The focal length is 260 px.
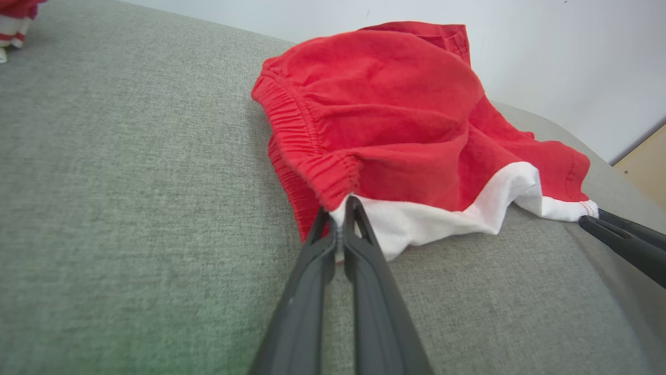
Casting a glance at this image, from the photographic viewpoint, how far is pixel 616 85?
0.694 m

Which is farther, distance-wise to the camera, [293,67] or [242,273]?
[293,67]

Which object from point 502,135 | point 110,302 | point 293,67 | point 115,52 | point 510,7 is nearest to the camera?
point 110,302

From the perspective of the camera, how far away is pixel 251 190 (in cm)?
11.8

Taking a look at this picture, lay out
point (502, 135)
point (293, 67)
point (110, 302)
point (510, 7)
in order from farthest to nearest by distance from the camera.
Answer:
point (510, 7), point (502, 135), point (293, 67), point (110, 302)

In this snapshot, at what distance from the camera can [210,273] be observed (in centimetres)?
9.2

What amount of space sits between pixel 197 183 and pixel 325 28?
0.436 m

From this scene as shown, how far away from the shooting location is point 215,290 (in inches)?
3.53

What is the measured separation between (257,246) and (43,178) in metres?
0.083

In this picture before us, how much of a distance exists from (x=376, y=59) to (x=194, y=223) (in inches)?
4.70

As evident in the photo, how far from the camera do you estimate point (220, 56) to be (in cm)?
19.2

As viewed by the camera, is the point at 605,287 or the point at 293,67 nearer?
the point at 293,67

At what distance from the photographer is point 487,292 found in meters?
0.133

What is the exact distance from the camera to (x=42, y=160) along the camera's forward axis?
94 mm

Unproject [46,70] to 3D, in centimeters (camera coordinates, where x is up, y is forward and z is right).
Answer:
(6.1, 12.4, -14.9)

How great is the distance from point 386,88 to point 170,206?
0.114 meters

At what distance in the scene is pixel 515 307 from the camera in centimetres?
13.5

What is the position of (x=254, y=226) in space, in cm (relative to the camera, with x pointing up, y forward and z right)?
(-1.6, 10.8, -3.2)

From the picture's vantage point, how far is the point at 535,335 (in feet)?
0.423

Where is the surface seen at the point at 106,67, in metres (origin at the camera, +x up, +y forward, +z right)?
(0.068, 0.140, -0.129)

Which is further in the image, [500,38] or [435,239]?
[500,38]

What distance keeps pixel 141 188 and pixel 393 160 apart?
10.4 cm

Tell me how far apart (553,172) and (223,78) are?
0.275 metres
